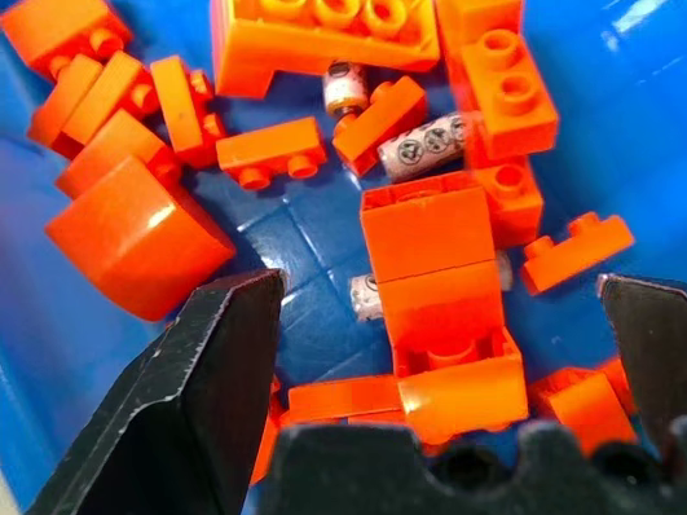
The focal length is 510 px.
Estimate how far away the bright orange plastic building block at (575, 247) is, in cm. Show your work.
Real span ~ 3.1 cm
Edge pixels: (521, 276), (624, 221)
Span in pixels = sqrt((624 - 521)**2 + (276 - 221)**2) = 117 px
Distance from the camera = focal length * real span / span in pixels = 510 * 3.1 / 117 = 13.5 cm
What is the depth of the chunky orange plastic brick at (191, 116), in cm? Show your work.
Real span ~ 3.2 cm
Edge pixels: (174, 55), (206, 166)
Span in pixels = sqrt((206 - 174)**2 + (166 - 55)**2) = 116 px
Distance from the camera = focal length * real span / span in pixels = 510 * 3.2 / 116 = 14.1 cm
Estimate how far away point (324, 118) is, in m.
0.16
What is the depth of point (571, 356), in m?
0.14
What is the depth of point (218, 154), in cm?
15.0
